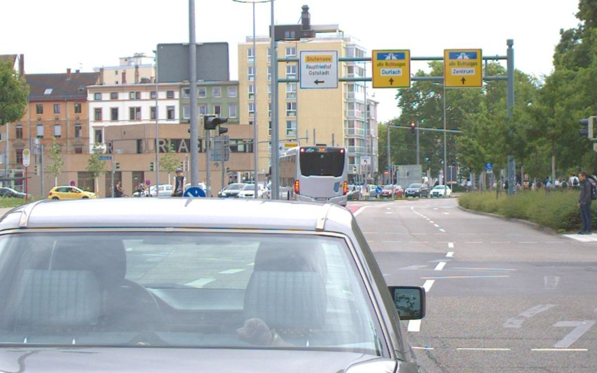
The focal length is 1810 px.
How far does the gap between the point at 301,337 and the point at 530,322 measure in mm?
14033

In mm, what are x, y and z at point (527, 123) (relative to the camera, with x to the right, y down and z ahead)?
(9391, -2557, 74425)

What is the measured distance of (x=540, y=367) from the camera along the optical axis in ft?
48.9

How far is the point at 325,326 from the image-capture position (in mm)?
5472

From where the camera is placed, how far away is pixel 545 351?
16.4m

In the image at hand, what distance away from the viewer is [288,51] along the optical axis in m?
76.7

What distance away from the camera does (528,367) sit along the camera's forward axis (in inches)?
587

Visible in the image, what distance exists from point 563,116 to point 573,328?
43137mm

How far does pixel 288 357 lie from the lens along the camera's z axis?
16.9 ft

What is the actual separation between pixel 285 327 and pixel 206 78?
38766mm

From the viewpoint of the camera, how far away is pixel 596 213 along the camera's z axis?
169 ft

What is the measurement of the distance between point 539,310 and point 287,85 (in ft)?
185

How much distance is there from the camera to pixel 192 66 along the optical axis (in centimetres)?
4416

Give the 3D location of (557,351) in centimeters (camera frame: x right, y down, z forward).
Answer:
(234, 148, 1636)

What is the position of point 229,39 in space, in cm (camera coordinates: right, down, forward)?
(-168, -356, 4400)

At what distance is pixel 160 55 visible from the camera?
4438 centimetres
